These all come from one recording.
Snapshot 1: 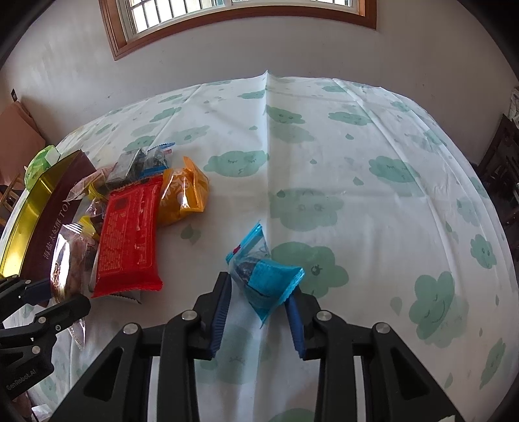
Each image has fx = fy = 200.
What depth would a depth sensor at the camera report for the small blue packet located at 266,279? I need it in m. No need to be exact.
In camera coordinates, the small blue packet located at 266,279 has a depth of 0.10 m.
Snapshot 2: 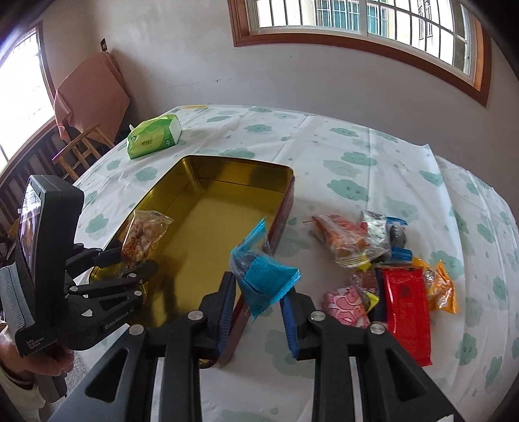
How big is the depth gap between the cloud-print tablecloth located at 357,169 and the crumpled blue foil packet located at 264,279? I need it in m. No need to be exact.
With the crumpled blue foil packet located at 264,279 set to zero depth, the cloud-print tablecloth located at 357,169 sits at 0.21 m.
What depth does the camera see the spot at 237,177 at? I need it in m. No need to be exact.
The spot at 237,177 is at a depth of 0.28 m.
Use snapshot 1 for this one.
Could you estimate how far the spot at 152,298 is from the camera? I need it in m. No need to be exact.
Seen from the camera, the spot at 152,298 lies at a depth of 0.13 m.
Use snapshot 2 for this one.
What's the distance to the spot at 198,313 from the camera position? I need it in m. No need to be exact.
The spot at 198,313 is at a depth of 0.08 m.
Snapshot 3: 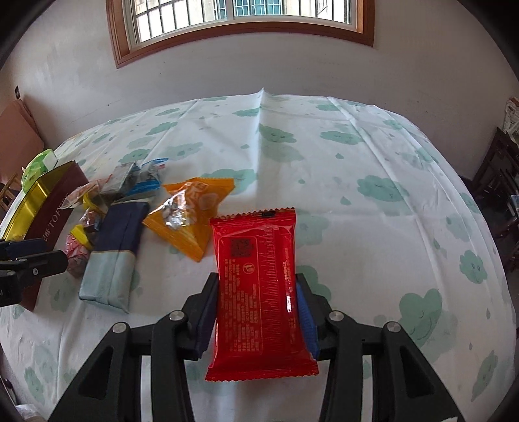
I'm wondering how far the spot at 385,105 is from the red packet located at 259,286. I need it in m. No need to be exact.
distance from the red packet located at 259,286 to the spot at 385,105 is roughly 1.33 m
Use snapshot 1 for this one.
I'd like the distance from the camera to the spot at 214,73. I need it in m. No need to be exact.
The spot at 214,73 appears at a camera distance of 0.87 m.
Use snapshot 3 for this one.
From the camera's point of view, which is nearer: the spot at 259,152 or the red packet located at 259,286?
Of the spot at 259,152 and the red packet located at 259,286, the one in front from the camera's view is the red packet located at 259,286.
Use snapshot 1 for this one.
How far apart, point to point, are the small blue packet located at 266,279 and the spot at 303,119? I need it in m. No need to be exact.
The straight-line distance between the small blue packet located at 266,279 and the spot at 303,119 is 0.24 m.
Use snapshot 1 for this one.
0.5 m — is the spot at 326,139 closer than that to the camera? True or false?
true
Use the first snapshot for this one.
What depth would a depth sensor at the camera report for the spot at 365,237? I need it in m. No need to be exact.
The depth at the spot at 365,237 is 0.14 m.
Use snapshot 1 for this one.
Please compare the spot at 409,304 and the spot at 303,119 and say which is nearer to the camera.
Between the spot at 409,304 and the spot at 303,119, the one more in the foreground is the spot at 409,304.
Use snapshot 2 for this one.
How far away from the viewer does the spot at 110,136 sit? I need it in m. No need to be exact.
The spot at 110,136 lies at roughly 1.56 m from the camera.
